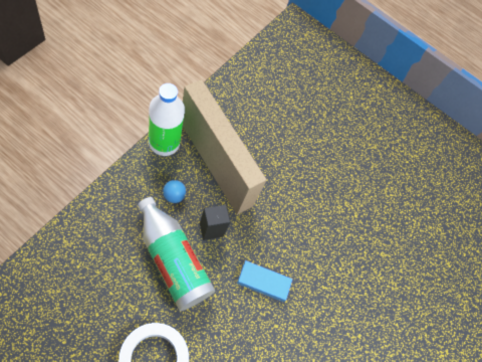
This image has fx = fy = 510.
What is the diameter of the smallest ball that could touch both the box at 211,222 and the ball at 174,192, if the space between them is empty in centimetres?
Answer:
5.2
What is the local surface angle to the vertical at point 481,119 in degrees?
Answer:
0
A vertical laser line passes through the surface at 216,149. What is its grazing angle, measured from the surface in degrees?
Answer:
0
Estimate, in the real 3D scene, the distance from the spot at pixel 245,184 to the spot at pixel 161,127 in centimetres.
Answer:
18.5
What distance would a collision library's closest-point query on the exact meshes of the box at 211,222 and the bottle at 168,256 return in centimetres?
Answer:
3.3
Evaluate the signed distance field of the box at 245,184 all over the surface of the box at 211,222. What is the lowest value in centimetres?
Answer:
3.5
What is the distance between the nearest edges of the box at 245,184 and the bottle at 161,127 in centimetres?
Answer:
1.9
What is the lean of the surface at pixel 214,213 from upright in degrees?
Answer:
90
